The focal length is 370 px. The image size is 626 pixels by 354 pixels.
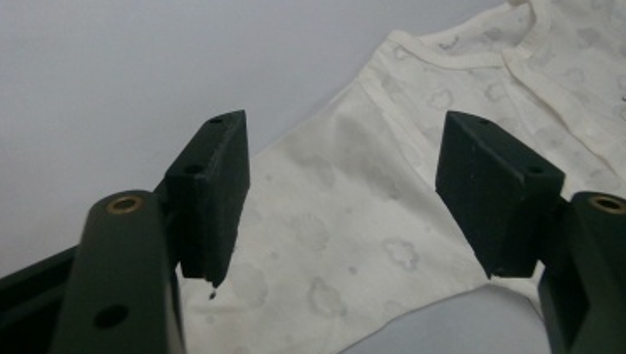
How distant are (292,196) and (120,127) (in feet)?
0.323

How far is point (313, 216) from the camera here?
0.597ft

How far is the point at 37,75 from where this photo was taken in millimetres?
203

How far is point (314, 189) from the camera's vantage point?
18.9 cm

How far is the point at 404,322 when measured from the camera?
16.3 centimetres

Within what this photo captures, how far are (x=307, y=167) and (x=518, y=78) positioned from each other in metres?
0.154

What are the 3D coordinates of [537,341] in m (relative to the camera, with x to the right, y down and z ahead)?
(0.103, 0.075, 0.165)

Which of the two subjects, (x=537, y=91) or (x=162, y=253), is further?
(x=537, y=91)

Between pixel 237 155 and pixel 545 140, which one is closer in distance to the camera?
pixel 237 155

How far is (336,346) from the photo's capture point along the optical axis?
155 mm

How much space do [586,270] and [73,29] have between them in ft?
0.893

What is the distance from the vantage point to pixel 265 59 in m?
0.227

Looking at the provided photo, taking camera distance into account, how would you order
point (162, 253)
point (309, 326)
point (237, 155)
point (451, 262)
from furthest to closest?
1. point (451, 262)
2. point (309, 326)
3. point (237, 155)
4. point (162, 253)

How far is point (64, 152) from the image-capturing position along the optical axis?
7.19 inches

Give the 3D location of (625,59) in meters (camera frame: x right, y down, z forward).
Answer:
(0.229, -0.086, 0.261)

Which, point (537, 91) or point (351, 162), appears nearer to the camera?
point (351, 162)

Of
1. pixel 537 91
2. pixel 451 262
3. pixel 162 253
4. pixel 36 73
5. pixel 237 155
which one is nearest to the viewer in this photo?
pixel 162 253

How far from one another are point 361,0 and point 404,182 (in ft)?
0.491

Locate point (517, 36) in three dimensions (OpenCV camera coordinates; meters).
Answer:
(0.141, -0.098, 0.248)

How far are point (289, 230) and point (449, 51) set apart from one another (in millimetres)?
165

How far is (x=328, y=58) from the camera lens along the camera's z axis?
0.769ft

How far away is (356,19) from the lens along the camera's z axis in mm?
254

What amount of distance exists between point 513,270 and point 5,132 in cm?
22.9
